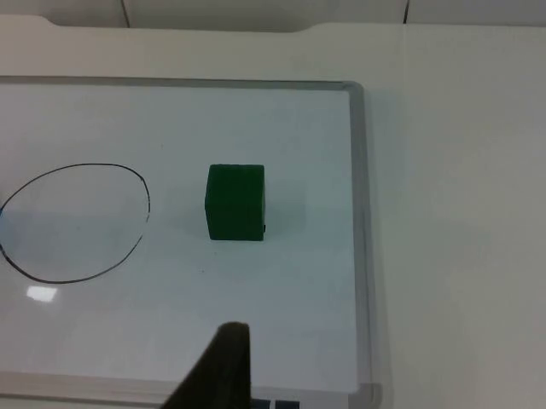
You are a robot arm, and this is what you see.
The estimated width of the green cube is 5.0 centimetres.
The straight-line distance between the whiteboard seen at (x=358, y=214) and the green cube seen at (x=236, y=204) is 12.4 centimetres.
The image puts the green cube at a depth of 42.8 centimetres.
